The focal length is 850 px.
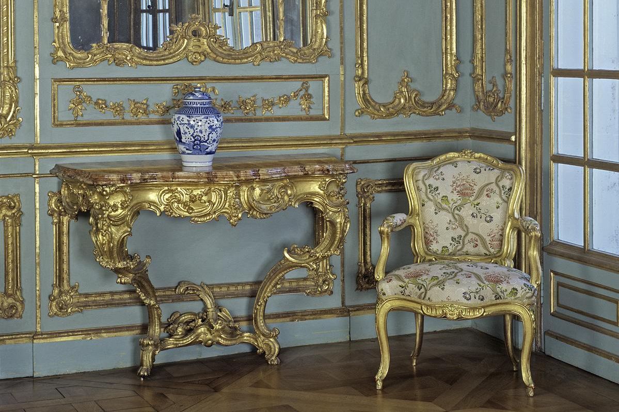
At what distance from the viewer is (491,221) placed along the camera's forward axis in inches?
156

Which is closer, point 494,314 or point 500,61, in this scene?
point 494,314

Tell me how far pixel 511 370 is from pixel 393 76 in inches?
63.3

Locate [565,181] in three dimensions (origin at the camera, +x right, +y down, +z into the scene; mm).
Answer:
(1228, -117, 4078)

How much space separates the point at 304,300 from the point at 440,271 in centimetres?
96

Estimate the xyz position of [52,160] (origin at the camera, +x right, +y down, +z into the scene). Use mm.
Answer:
(-1175, -208, 3877)

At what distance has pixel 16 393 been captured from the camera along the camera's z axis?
3672mm

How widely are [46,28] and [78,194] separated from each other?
0.78 metres

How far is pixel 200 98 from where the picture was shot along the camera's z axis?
12.1 feet

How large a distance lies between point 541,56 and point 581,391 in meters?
1.60

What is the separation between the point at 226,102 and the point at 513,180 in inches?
55.7

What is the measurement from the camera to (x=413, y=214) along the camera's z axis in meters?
4.05

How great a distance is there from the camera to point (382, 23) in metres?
4.37

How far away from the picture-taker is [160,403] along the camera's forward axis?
3.55m

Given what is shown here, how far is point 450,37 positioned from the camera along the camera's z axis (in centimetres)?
450

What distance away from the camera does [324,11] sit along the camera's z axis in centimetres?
422

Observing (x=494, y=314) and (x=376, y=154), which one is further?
(x=376, y=154)

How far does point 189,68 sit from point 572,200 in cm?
193

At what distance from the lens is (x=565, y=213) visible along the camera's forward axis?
4.09 meters

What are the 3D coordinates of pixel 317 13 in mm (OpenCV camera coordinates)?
(41, -956, 4211)
